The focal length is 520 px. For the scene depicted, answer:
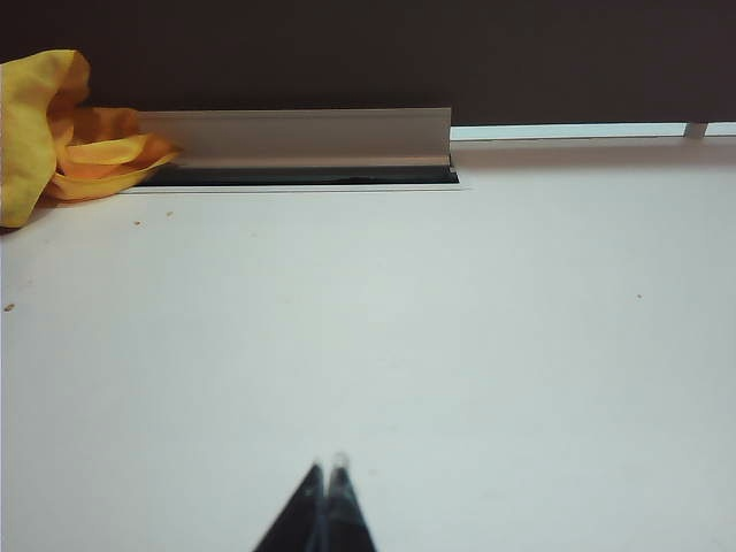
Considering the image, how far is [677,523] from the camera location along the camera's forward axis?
0.232 meters

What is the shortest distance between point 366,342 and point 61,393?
0.603 ft

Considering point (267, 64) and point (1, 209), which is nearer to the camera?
point (1, 209)

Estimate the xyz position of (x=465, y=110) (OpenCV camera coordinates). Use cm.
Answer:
(10.7, -20.4, 64.0)

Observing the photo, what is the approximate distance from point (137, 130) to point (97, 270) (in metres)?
0.263

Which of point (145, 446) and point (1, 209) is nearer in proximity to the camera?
point (145, 446)

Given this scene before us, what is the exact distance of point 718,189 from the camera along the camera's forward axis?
0.536 m

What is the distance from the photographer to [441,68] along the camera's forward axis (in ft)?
1.999

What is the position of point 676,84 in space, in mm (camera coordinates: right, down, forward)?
(355, -229, 622)

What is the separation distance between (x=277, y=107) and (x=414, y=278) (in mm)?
341

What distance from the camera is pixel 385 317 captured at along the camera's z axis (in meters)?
0.365

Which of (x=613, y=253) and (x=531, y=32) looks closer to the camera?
(x=613, y=253)

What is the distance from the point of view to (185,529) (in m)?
0.236

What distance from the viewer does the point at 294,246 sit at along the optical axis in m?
0.454

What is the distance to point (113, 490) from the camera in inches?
9.99

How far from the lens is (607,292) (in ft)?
1.263

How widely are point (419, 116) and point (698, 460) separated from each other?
461mm
